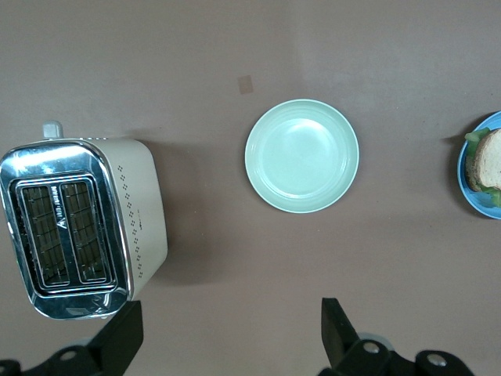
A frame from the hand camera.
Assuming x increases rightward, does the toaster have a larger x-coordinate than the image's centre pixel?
no
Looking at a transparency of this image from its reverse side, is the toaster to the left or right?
right
